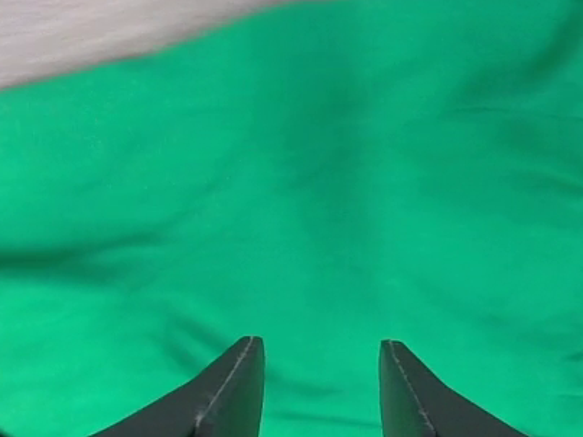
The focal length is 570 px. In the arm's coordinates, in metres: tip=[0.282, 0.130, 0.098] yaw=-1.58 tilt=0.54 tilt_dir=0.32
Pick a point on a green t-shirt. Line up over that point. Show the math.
Green t-shirt: at (443, 165)
Where the gripper would land: (362, 255)
Offset right in the picture ≈ 0.030 m
Offset up in the picture ≈ 0.037 m
Picture right, in the arm's axes = (cos(yaw), sin(yaw)) = (cos(-1.58), sin(-1.58)) = (-0.009, -1.000)
Picture up, in the arm's axes = (-sin(yaw), cos(yaw)) = (1.000, -0.009)
Move = offset right · picture right + offset up · picture up = 0.030 · (-0.009, -1.000) + 0.037 · (1.000, -0.009) = (0.037, -0.030) m
Goal = tip + move = (0.282, 0.130) + (0.037, -0.030) = (0.319, 0.100) m
Distance to move = √(0.037² + (-0.030)²) = 0.048 m
Lined up already (within 0.02 m)? 0.048 ≥ 0.02, so no
